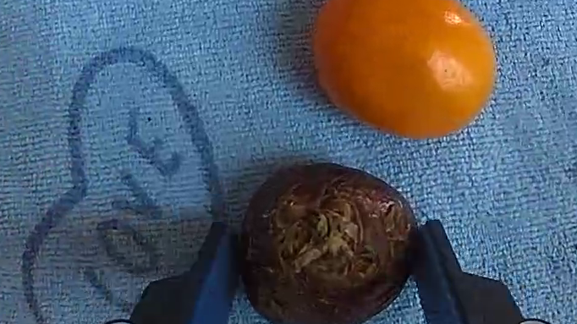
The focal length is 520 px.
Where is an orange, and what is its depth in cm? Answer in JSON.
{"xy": [403, 57], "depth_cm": 11.1}
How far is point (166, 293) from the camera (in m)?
0.09
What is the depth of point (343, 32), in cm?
11.4
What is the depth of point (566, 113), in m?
0.14
